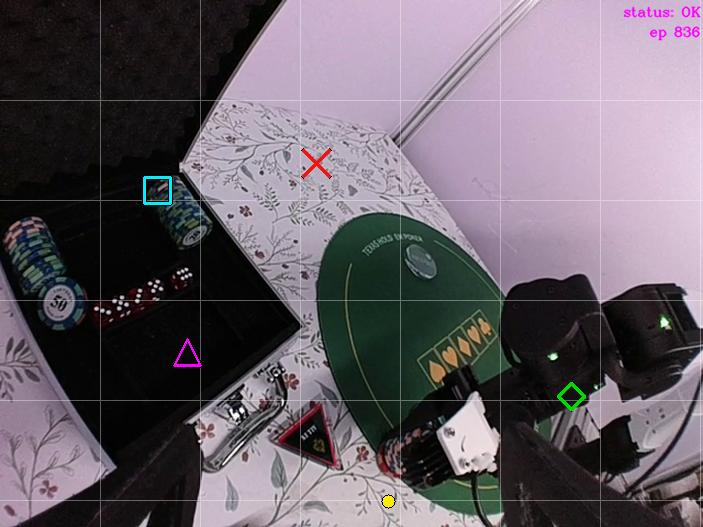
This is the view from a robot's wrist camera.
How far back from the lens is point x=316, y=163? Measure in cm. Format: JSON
{"result_cm": 57.2}
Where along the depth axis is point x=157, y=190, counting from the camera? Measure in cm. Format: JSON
{"result_cm": 30.4}
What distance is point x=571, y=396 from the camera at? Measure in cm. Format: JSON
{"result_cm": 24.9}
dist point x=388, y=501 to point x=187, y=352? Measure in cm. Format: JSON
{"result_cm": 22.4}
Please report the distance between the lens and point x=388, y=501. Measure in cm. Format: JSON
{"result_cm": 29.7}
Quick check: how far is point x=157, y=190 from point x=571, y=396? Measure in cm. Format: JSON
{"result_cm": 39.3}
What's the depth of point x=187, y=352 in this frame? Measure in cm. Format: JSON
{"result_cm": 26.7}
